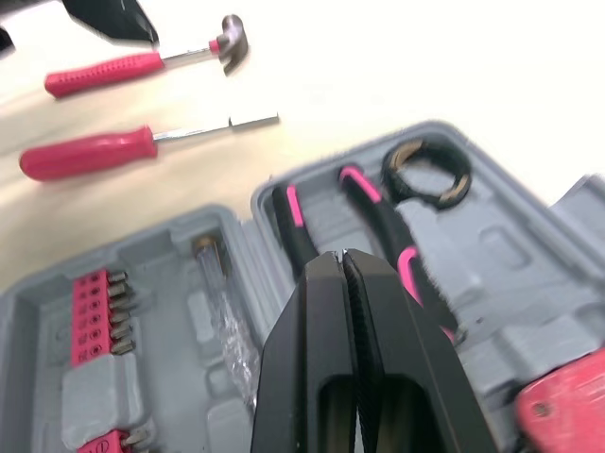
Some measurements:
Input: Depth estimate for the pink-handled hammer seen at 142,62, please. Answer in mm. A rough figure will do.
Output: 327 millimetres
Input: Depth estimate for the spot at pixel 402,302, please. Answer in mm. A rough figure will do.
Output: 70 millimetres
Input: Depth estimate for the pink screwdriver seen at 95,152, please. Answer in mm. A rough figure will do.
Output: 250 millimetres
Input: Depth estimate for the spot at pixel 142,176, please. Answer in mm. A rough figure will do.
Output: 252 millimetres
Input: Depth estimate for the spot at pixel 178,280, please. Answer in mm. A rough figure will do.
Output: 184 millimetres
